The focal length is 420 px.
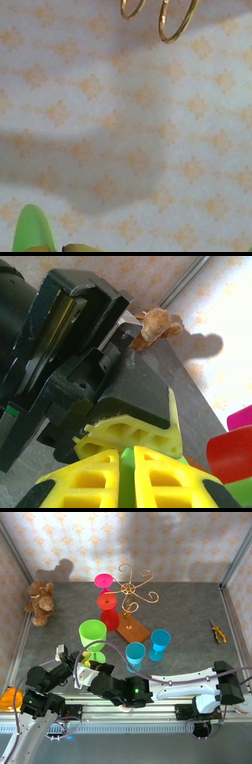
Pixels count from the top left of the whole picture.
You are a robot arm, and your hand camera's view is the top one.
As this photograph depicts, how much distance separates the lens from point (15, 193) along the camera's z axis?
82.2 centimetres

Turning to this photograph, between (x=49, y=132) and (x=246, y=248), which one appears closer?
(x=49, y=132)

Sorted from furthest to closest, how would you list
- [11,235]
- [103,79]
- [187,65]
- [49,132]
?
1. [187,65]
2. [103,79]
3. [49,132]
4. [11,235]

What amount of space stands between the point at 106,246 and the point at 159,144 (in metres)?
0.243

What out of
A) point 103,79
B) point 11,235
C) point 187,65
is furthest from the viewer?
point 187,65

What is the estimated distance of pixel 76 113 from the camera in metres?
0.889

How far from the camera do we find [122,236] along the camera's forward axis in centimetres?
87.6

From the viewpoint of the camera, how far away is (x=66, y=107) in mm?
884

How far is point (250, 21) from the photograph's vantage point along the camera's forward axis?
1.051 m

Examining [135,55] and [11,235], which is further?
[135,55]

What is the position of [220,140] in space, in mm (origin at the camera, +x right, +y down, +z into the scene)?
(207, 31, 978)

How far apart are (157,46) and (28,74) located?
0.303 metres

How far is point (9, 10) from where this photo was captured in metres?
0.879

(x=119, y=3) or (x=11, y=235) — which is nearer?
(x=11, y=235)

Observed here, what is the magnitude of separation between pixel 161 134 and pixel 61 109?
8.92 inches

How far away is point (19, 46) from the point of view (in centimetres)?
87.4

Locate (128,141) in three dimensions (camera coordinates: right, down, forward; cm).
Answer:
(0.3, 3.3, 91.4)

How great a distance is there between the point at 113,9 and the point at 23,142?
36.7cm

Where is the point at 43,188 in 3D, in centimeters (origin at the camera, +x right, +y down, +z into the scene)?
(-16.8, 12.6, 84.2)

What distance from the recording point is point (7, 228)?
2.646ft

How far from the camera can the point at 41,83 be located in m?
0.875

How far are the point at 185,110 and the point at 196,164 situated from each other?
0.401ft

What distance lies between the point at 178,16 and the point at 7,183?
54.4cm
